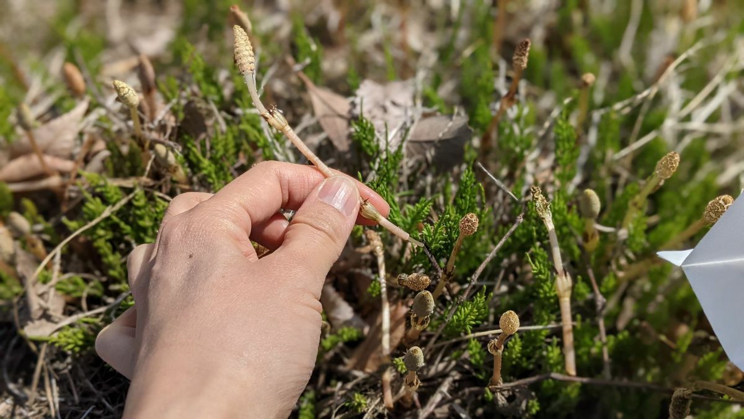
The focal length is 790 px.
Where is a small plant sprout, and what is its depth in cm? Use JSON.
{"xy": [285, 129], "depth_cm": 31.9}
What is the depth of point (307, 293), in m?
0.295
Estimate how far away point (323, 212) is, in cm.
31.0
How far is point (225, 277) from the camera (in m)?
0.290
